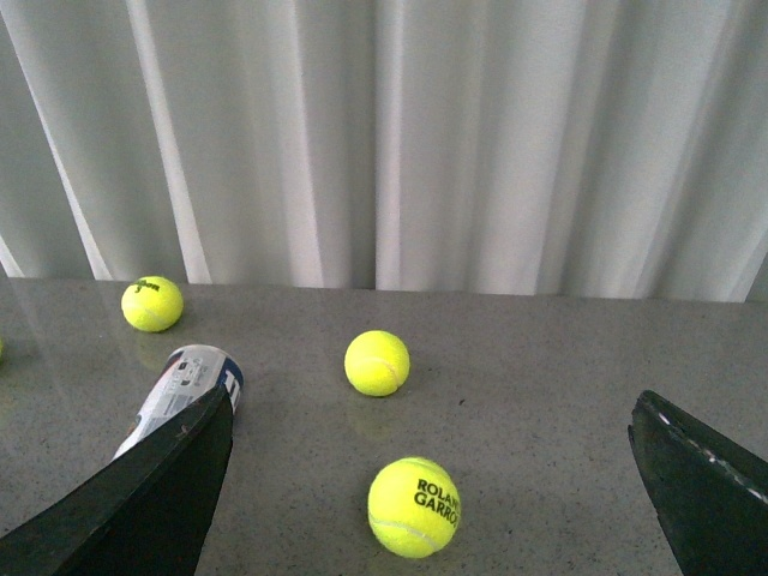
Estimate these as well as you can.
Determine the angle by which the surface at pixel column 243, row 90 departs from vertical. about 8°
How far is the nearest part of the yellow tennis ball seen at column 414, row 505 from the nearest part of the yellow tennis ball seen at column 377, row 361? about 13cm
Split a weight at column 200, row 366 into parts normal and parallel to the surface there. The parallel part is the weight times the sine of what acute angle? about 10°
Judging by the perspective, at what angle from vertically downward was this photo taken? about 62°
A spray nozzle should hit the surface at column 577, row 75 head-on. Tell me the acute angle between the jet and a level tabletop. about 1°
